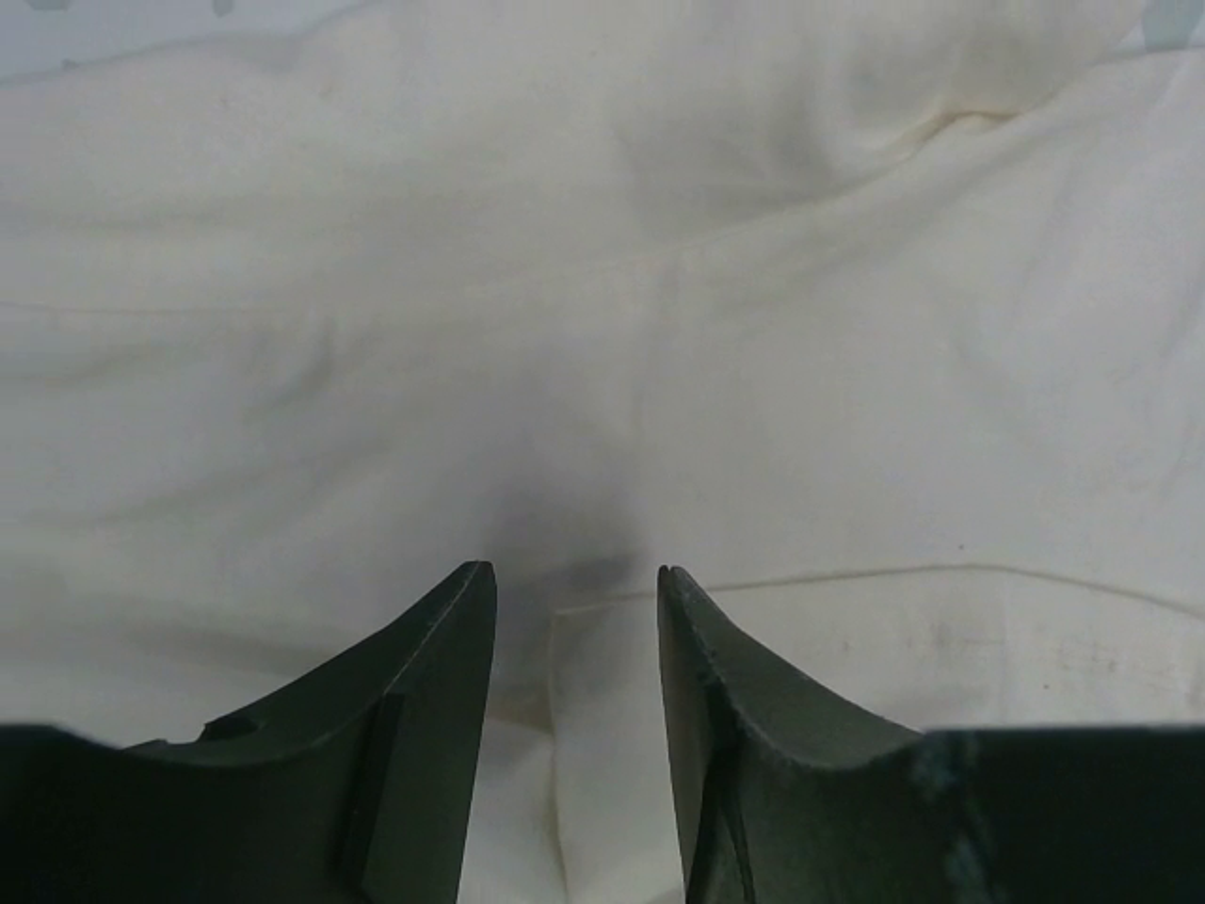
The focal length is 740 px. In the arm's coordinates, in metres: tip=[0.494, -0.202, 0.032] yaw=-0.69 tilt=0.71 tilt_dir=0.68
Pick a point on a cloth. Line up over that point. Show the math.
Cloth: pixel (767, 292)
Where the gripper would land: (565, 558)
Error right in the image ≈ 0.045 m
Error up in the image ≈ 0.059 m
Image right, in the arm's axes = (cos(yaw), sin(yaw)) = (cos(-0.69), sin(-0.69)) = (0.771, -0.637)
Image up, in the arm's axes = (-sin(yaw), cos(yaw)) = (0.637, 0.771)
Move = error right · image right + error up · image up = 0.045 · (0.771, -0.637) + 0.059 · (0.637, 0.771) = (0.072, 0.017) m
Goal = tip + move = (0.494, -0.202) + (0.072, 0.017) = (0.566, -0.185) m
Distance to move = √(0.072² + 0.017²) = 0.074 m
Lined up to begin with (within 0.02 m)? 0.074 ≥ 0.02, so no
